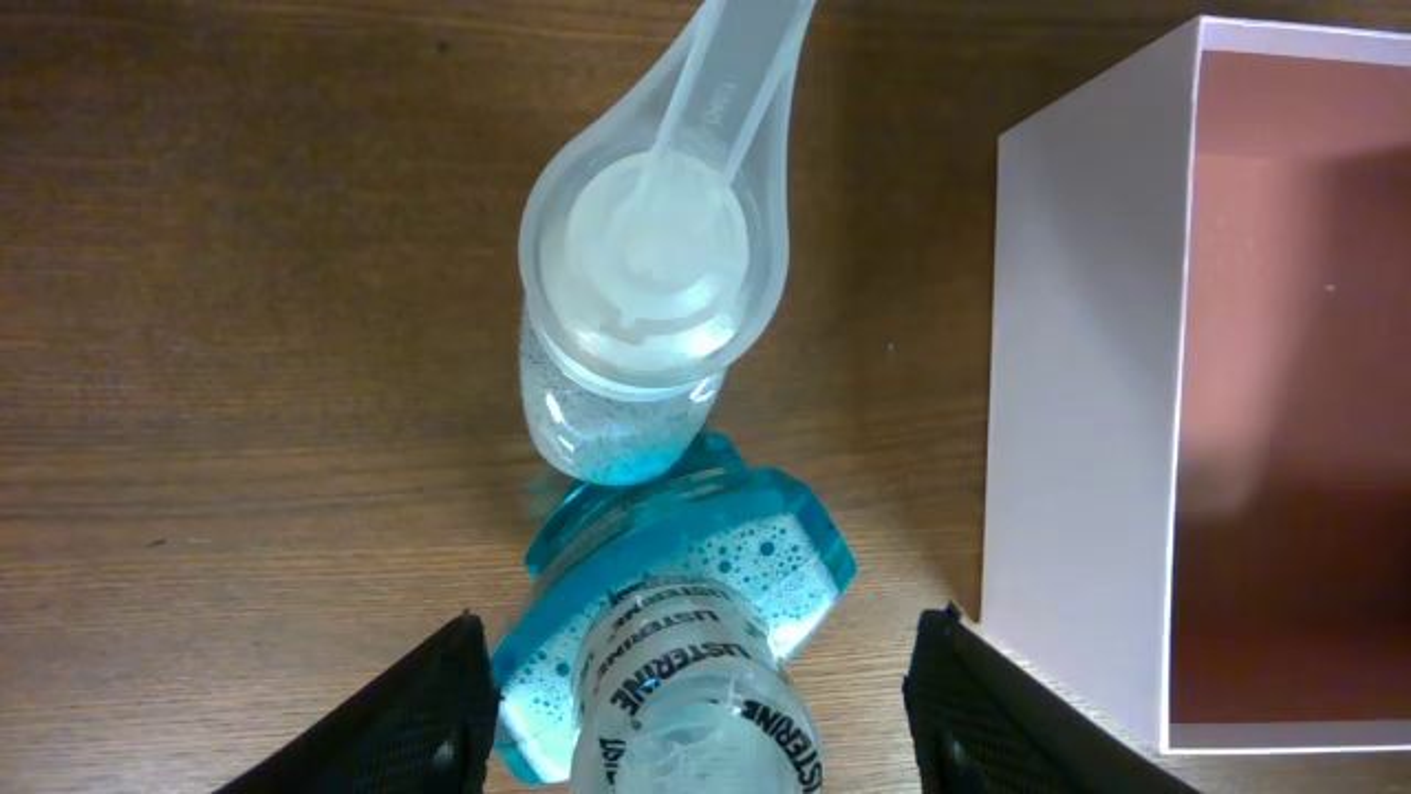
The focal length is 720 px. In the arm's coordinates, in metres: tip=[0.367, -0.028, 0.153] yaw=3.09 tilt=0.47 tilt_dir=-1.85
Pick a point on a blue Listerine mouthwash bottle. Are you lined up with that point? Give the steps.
Blue Listerine mouthwash bottle: at (693, 565)
Going straight down, the gripper lands at: (700, 651)
Error right in the picture ≈ 0.002 m
Error up in the picture ≈ 0.005 m
Picture right, in the arm's axes = (cos(yaw), sin(yaw)) = (cos(3.09), sin(3.09)) = (-0.999, 0.052)
Picture up, in the arm's axes = (-sin(yaw), cos(yaw)) = (-0.052, -0.999)
Move = error right × picture right + error up × picture up = 0.002 × (-0.999, 0.052) + 0.005 × (-0.052, -0.999) = (-0.002, -0.005) m
Target = tip + move = (0.367, -0.028) + (-0.002, -0.005) = (0.365, -0.033) m
Distance to move = √((-0.002)² + (-0.005)²) = 0.005 m
Lined up (within 0.02 m)? 0.005 < 0.02, so yes
